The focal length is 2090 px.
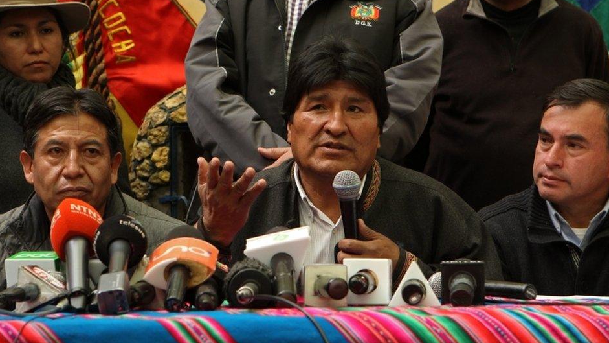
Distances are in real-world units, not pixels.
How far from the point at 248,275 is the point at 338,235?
7.89 ft

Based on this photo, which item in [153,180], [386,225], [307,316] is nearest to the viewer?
[307,316]

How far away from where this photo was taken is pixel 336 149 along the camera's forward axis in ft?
21.5

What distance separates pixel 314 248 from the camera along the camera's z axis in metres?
6.56

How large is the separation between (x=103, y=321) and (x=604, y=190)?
4.09 m

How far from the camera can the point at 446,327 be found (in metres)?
3.91

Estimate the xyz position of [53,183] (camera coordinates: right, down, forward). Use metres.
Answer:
(-0.78, 0.04, 6.53)

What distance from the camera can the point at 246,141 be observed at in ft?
24.4

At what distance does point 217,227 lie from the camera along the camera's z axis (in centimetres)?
575

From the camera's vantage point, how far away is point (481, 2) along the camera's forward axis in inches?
354

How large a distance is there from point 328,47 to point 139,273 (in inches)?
90.2

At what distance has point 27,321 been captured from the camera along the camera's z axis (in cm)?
372

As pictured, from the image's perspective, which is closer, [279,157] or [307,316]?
[307,316]

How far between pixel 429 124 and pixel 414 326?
525 cm

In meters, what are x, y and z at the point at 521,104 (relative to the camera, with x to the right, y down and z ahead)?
(0.90, -0.28, 8.66)

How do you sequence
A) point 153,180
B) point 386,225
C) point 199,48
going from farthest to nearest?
point 153,180 → point 199,48 → point 386,225

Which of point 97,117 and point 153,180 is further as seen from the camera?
point 153,180

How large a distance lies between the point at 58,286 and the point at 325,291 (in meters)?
0.58

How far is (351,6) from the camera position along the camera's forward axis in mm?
8000

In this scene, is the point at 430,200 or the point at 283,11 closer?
the point at 430,200

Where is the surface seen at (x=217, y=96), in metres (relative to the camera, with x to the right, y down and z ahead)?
(-0.32, -0.27, 7.62)

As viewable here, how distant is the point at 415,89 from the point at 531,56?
126 centimetres

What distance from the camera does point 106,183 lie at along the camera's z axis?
669cm
